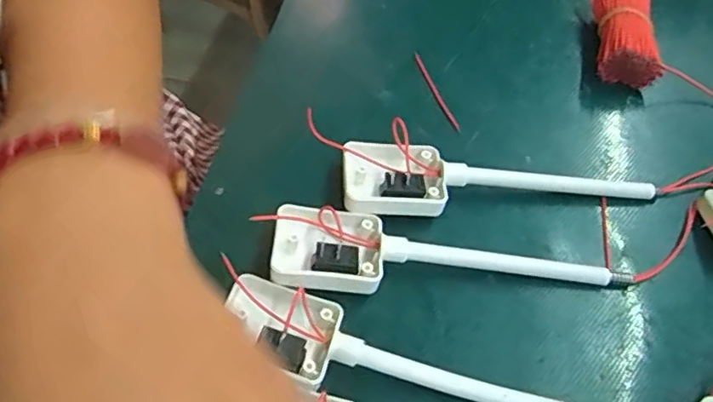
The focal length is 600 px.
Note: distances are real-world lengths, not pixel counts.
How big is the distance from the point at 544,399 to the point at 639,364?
0.049 meters

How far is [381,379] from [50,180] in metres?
0.142

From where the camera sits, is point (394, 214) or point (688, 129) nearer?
point (394, 214)

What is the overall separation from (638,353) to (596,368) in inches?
0.84

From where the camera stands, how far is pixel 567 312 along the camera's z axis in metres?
0.268

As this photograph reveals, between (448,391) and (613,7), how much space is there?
23.9cm

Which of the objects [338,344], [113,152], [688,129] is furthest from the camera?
[688,129]

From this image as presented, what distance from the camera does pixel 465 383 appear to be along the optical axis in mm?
242

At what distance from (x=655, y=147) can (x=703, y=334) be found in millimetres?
101

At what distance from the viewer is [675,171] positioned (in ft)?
1.012

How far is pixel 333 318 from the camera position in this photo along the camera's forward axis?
0.830 ft

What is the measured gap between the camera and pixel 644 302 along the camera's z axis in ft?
0.901

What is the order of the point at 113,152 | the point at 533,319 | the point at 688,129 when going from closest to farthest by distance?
the point at 113,152, the point at 533,319, the point at 688,129

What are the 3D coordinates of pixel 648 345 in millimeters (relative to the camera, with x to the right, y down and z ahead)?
(128, 63, 264)

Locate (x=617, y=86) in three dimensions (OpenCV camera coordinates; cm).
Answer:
(14.4, -6.3, 33.5)

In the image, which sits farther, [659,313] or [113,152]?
[659,313]

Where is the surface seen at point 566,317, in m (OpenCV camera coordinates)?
(0.093, 0.051, 0.267)

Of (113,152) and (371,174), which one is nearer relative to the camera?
(113,152)

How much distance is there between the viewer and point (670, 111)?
338 mm

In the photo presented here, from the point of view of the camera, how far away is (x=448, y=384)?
0.791 feet

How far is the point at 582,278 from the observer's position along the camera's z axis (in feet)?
0.899

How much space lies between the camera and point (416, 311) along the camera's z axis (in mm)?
264
